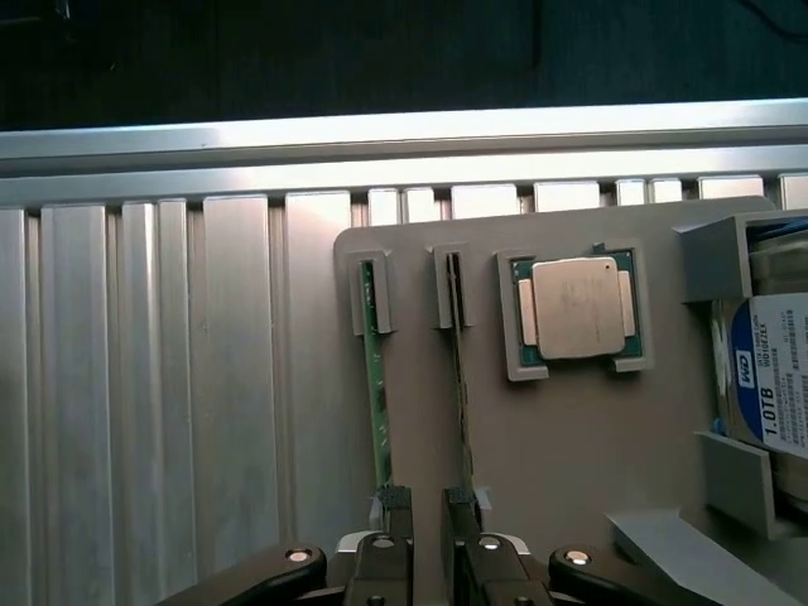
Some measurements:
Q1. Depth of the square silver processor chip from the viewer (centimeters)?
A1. 21.5 cm.

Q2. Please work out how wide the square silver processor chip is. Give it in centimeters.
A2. 3.7 cm.

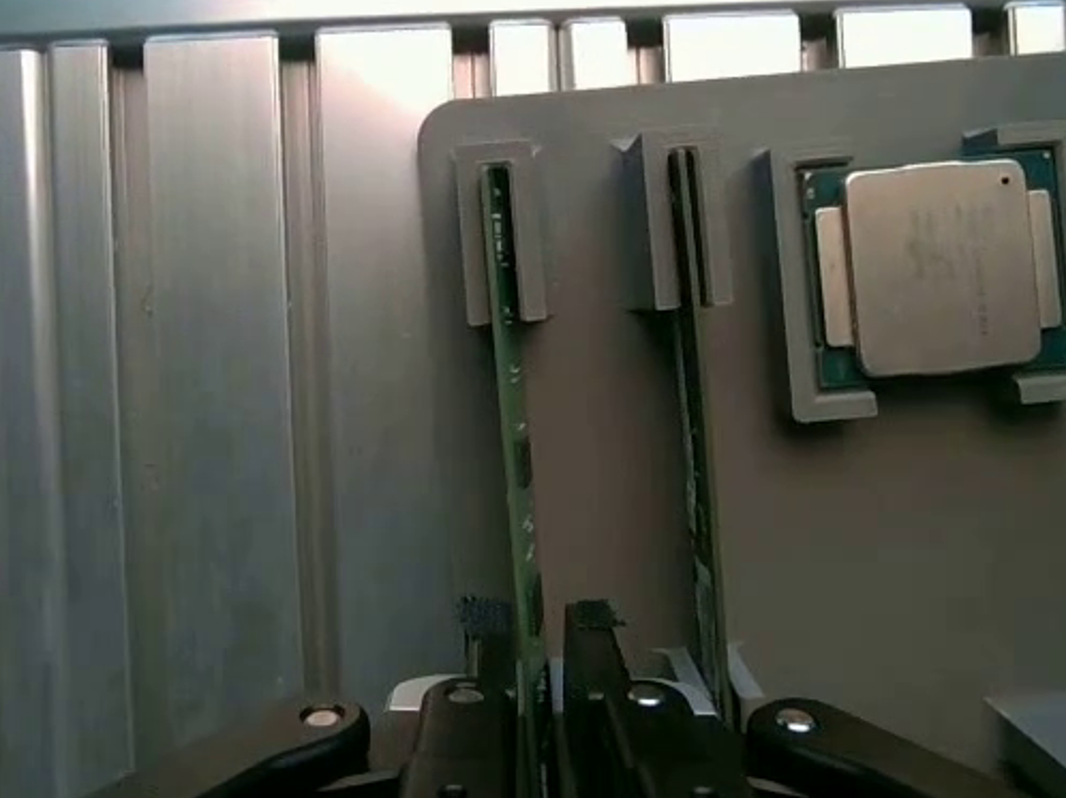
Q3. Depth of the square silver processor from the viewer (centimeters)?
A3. 17.0 cm.

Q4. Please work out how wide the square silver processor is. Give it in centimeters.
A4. 3.8 cm.

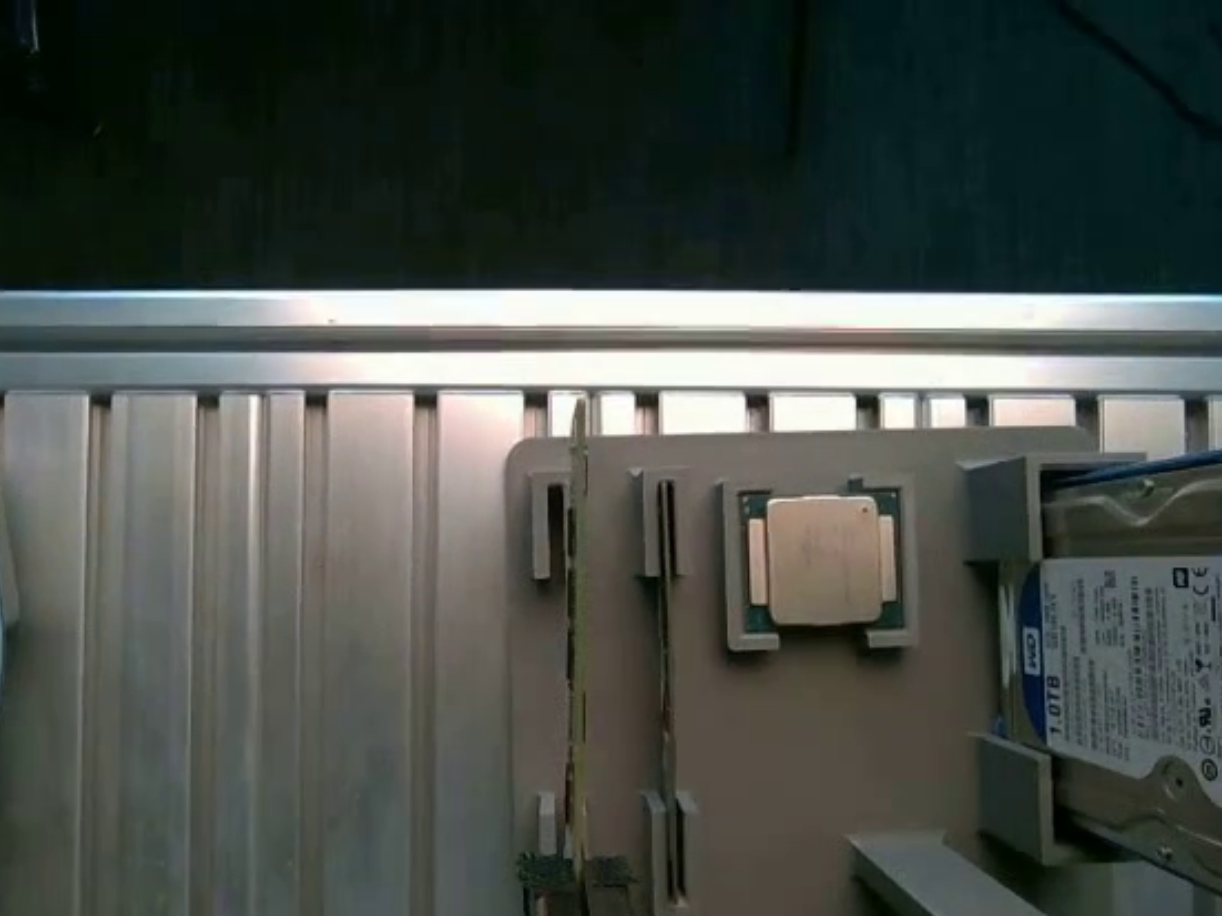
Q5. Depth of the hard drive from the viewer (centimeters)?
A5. 23.2 cm.

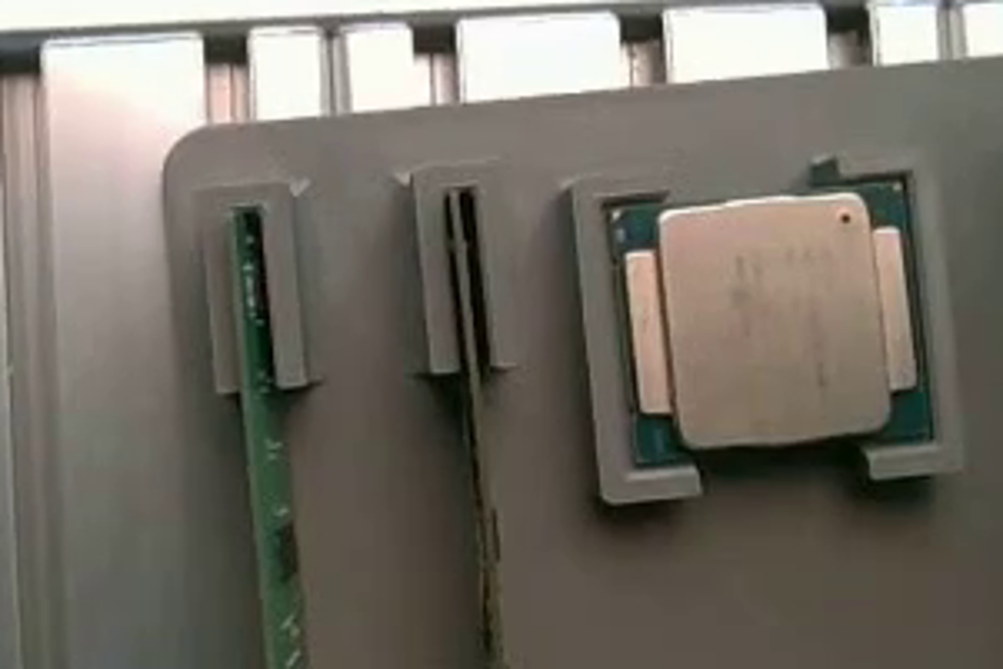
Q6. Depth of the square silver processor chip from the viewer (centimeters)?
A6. 22.8 cm.

